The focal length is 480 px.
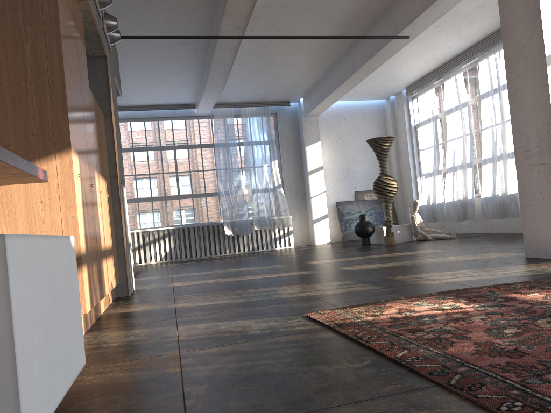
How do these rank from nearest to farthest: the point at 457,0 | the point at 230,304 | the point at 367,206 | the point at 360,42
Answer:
the point at 230,304 → the point at 457,0 → the point at 360,42 → the point at 367,206

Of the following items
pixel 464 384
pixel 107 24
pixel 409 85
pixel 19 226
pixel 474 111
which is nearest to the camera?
pixel 464 384

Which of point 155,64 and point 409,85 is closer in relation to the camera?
point 155,64

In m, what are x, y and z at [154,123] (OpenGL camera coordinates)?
(-3.64, 2.42, -12.30)

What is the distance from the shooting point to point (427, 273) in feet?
15.4

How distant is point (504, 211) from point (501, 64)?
9.49ft

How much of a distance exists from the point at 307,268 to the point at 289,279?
1085 mm

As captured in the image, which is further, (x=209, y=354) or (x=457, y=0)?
(x=457, y=0)

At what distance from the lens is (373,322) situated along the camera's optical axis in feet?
8.76

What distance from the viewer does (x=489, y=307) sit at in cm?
276

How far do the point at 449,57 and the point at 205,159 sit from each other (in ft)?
21.2

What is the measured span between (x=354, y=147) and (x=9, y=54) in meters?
11.3

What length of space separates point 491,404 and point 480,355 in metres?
0.50

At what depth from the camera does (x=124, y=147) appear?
12.1 meters

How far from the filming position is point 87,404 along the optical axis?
1.84 m

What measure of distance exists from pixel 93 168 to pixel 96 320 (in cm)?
130

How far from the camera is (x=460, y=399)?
152 cm

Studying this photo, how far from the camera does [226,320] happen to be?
3.29 m

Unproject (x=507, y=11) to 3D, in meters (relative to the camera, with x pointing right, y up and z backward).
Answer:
(2.28, 2.22, -5.13)

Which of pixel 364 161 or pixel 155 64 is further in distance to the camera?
pixel 364 161

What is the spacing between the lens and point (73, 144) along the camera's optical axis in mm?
3281

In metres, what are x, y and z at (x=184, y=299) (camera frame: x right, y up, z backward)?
(-1.07, -0.79, -4.56)

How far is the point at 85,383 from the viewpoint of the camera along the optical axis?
2.12m
